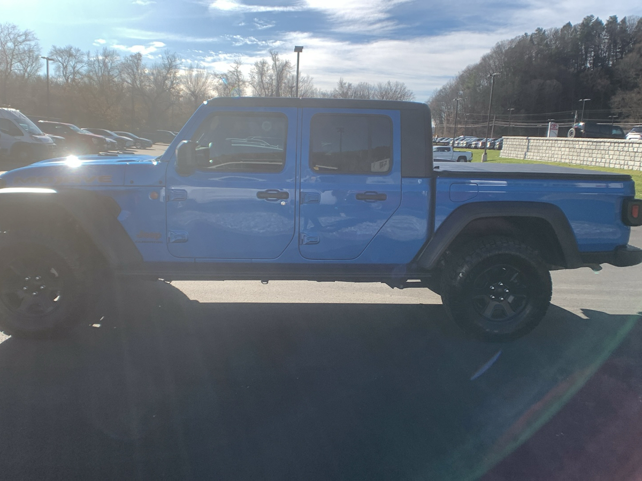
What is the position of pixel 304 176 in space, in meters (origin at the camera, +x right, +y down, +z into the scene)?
(-0.14, -0.54, 4.05)

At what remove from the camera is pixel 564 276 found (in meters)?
6.77

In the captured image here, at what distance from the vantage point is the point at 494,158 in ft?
134

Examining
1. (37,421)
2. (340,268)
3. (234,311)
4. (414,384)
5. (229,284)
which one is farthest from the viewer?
(229,284)

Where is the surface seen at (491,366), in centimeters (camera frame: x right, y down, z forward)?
(136, 101, 384)

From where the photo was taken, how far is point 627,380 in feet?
11.9

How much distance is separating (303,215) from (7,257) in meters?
2.41

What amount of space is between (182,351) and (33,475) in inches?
61.5

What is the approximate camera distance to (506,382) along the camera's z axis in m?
3.58

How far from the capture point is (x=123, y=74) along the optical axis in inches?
2939

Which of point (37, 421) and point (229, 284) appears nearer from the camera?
point (37, 421)

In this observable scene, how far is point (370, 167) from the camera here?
4136 millimetres

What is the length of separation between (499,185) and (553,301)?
2176mm

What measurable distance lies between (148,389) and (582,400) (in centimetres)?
302

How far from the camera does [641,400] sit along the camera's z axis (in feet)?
11.0

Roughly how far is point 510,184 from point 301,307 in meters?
2.45

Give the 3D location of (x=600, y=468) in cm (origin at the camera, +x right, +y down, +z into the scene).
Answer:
(154, 126, 264)

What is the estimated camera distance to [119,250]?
4003 millimetres

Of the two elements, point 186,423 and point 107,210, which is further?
point 107,210

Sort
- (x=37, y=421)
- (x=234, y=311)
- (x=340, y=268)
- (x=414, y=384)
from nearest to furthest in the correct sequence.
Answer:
1. (x=37, y=421)
2. (x=414, y=384)
3. (x=340, y=268)
4. (x=234, y=311)

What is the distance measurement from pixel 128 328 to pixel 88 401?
1.29 m

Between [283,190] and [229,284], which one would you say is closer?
[283,190]

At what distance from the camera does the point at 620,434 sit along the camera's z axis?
2.94 metres
